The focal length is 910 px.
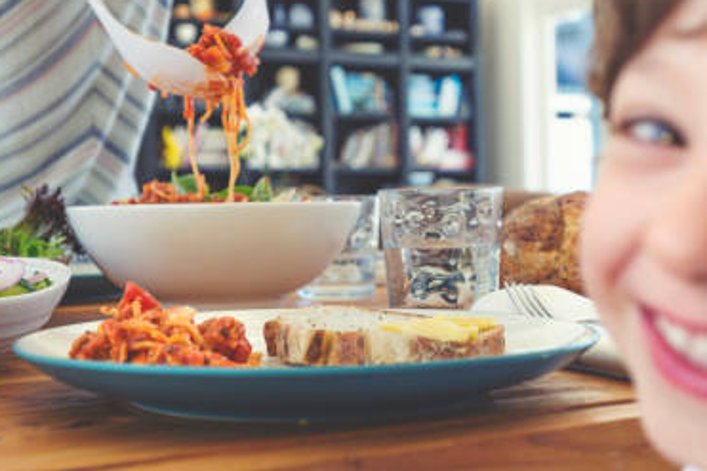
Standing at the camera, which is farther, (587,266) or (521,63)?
(521,63)

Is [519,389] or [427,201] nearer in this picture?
[519,389]

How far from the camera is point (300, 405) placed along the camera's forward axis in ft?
1.54

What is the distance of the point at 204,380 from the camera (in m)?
0.45

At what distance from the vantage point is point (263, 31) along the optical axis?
40.6 inches

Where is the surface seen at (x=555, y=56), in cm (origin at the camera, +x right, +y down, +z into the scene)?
(134, -119, 596)

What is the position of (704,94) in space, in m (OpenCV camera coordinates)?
(0.12, -0.05, 0.31)

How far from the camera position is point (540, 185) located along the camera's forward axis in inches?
236

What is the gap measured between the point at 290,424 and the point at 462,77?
5.86 meters

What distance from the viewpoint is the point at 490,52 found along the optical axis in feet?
20.8

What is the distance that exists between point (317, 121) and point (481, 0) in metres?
1.54

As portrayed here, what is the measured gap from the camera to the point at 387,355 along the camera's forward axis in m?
0.56

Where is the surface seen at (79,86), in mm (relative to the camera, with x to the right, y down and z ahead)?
(-446, -242, 1461)

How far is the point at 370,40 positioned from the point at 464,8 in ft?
2.43

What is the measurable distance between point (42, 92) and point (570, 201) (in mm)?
876

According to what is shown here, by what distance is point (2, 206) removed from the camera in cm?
142

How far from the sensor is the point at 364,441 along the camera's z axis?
0.46m

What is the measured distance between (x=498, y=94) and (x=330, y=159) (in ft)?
4.61

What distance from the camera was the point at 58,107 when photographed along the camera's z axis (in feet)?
4.76

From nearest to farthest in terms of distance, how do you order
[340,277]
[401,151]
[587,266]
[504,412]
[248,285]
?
[587,266]
[504,412]
[248,285]
[340,277]
[401,151]

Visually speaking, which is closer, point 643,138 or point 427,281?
point 643,138

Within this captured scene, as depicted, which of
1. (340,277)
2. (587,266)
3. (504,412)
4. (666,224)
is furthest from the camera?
(340,277)

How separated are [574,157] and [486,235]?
518cm
